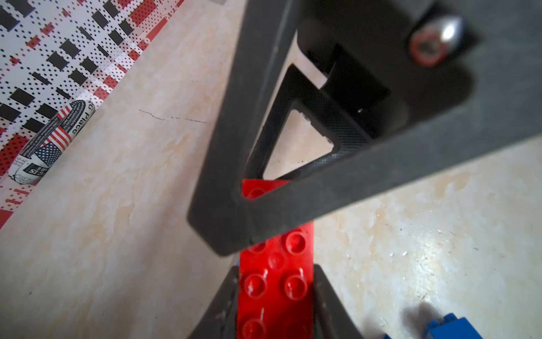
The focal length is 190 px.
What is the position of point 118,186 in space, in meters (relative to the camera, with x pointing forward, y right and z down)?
(0.295, -0.242, 0.027)

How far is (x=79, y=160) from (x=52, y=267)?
15.9cm

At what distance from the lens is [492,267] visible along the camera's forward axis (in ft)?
0.608

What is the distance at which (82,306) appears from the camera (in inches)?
9.26

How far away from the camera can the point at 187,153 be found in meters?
0.297

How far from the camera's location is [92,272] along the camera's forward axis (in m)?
0.250

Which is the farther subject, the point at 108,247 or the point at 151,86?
the point at 151,86

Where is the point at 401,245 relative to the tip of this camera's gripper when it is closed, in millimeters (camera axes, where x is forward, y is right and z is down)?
(110, 138, 28)

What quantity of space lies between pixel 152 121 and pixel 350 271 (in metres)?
0.371

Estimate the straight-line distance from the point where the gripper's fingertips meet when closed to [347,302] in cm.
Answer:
14.6

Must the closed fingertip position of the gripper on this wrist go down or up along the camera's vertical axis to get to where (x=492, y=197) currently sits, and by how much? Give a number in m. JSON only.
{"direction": "up", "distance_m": 0.019}

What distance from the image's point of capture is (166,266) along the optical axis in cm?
23.7

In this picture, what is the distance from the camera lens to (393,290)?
191mm

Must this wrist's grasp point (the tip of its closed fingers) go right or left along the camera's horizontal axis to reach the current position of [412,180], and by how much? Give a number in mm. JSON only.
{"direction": "right", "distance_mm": 28}

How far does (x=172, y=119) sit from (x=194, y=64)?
0.122 meters

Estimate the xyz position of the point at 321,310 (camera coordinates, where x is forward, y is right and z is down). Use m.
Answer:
(0.070, 0.018, 0.049)

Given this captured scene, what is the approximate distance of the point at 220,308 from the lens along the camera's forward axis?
68 mm

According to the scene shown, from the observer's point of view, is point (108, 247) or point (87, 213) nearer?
point (108, 247)

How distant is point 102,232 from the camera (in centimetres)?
26.9

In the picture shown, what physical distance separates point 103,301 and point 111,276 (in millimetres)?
26

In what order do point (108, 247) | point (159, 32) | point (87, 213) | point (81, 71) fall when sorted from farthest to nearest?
point (159, 32) > point (81, 71) > point (87, 213) > point (108, 247)

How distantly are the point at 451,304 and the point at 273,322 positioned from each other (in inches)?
8.21

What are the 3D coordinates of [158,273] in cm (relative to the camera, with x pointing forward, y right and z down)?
(23.6, -14.3, 12.3)

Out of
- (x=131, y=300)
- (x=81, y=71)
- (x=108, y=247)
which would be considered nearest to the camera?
(x=131, y=300)

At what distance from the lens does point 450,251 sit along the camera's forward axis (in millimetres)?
196

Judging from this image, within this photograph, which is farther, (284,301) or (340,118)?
(340,118)

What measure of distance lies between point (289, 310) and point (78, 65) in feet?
1.757
